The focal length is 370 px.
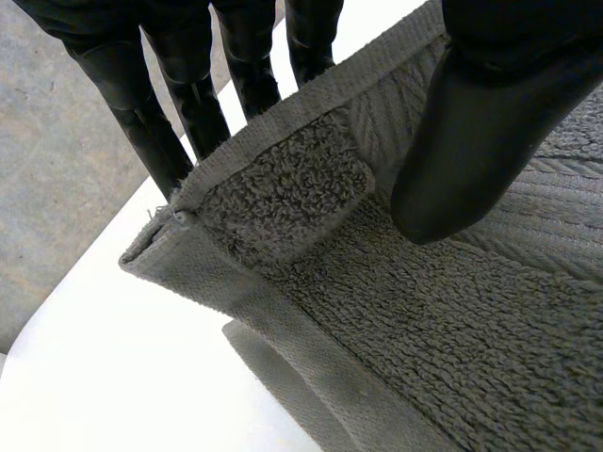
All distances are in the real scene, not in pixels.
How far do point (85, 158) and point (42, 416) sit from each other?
0.315 m

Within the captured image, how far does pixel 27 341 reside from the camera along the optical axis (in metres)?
0.434

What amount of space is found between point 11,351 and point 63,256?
0.129 m

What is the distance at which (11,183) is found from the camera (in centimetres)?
44.5

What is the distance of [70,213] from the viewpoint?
1.591 feet

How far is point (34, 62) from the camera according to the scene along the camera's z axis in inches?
16.77

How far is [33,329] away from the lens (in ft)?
1.479

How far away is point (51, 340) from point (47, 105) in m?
0.276

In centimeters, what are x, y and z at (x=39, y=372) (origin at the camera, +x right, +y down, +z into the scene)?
(-25.1, 13.7, 34.9)

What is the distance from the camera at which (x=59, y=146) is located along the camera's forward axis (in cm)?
46.0

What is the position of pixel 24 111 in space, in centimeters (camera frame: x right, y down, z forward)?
(-32.8, -13.9, 43.3)

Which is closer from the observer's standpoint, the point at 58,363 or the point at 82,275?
the point at 58,363

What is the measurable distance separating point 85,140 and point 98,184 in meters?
0.058

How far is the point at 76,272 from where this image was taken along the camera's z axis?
0.467 meters

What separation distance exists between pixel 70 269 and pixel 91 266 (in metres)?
0.094

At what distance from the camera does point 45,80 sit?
43.5cm

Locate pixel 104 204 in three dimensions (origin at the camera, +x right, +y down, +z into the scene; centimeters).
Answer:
(-27.1, -3.3, 50.3)

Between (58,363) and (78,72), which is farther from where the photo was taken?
(78,72)

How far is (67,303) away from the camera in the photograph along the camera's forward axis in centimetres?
41.5

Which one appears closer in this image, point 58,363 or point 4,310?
point 58,363

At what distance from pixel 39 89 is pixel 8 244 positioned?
195 mm
